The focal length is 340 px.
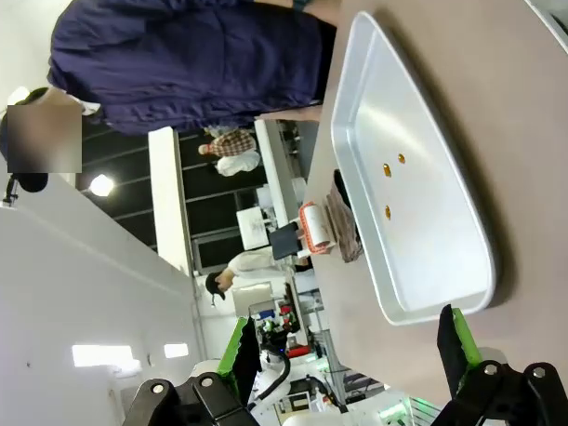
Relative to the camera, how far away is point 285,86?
72.7 centimetres

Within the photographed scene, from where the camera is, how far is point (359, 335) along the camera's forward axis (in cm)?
78.2

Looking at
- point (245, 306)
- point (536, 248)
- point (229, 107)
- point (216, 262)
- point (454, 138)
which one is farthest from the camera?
point (216, 262)

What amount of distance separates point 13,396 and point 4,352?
0.879ft

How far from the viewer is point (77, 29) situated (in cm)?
52.8

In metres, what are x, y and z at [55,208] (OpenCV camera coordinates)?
(-1.889, -0.045, 2.368)

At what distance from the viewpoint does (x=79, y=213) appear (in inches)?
108.88

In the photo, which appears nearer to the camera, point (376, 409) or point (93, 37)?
point (93, 37)

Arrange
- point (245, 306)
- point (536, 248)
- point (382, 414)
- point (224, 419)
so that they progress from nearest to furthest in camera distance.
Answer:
point (224, 419), point (536, 248), point (382, 414), point (245, 306)

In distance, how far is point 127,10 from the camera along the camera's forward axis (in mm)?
526

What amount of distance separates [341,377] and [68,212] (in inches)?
103.62

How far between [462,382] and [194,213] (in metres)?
6.807

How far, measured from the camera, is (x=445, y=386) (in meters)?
0.363

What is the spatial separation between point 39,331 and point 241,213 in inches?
155.91

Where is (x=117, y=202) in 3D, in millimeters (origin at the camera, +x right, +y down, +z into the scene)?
(-3294, -226, 6181)

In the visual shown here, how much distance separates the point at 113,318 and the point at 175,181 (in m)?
3.982

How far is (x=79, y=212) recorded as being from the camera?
2771 mm

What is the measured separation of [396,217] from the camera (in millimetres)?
453

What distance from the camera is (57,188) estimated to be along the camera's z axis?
8.041 ft

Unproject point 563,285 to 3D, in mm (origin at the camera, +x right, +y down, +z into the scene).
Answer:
(190, 47, 170)

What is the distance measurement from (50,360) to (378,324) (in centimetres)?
225.9

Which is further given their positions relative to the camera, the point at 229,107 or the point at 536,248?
the point at 229,107

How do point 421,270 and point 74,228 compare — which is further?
point 74,228
